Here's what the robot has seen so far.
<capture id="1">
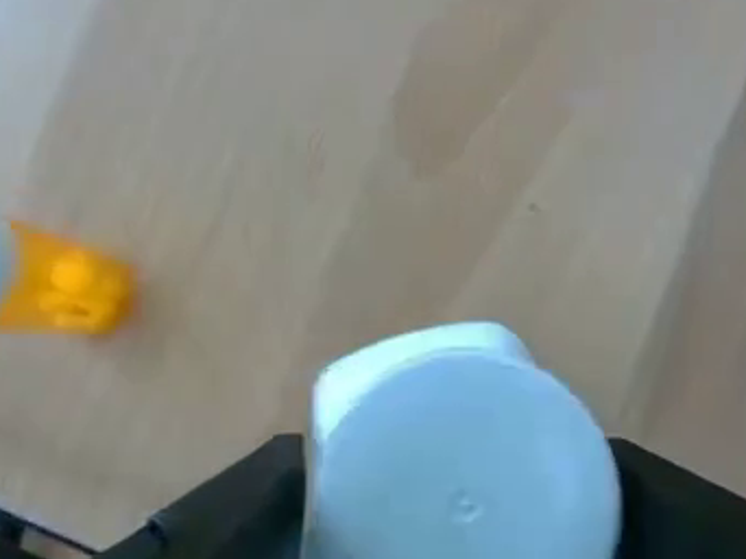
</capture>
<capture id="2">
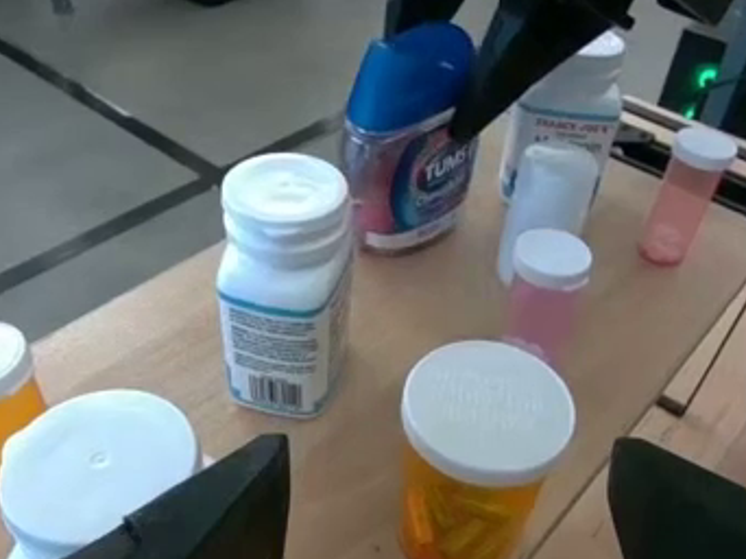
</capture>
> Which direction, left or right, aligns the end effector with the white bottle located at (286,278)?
Left
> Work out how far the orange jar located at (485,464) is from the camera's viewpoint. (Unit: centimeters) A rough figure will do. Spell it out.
Seventeen centimetres
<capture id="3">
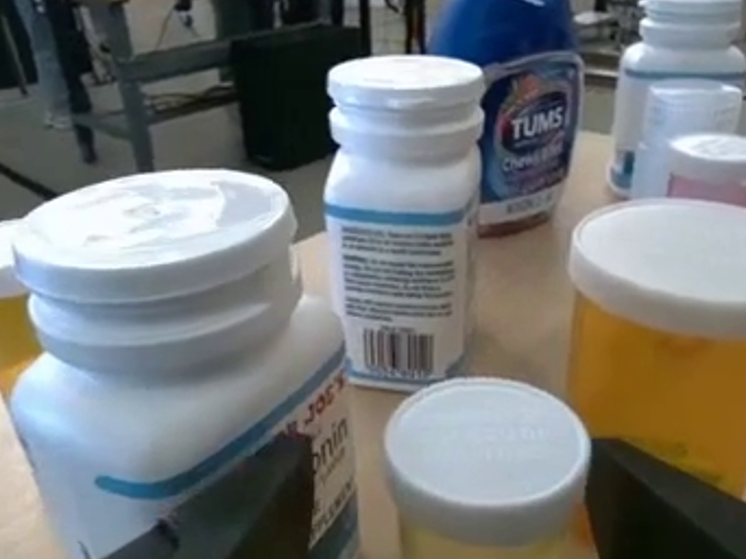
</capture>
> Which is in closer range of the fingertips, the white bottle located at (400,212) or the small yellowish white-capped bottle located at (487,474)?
The small yellowish white-capped bottle
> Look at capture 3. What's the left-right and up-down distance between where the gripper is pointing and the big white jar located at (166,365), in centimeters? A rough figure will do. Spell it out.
Left by four centimetres / up by two centimetres
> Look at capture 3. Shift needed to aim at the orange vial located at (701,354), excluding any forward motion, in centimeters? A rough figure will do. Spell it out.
Right by four centimetres / up by two centimetres
